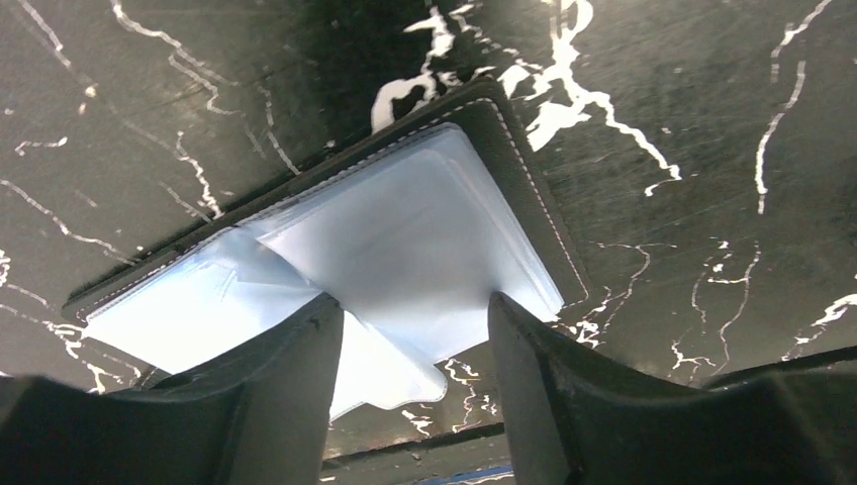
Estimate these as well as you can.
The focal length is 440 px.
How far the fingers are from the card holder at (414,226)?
I'd put it at 3.6 centimetres.

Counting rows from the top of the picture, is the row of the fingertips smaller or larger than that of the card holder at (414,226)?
The row number is larger for the fingertips.

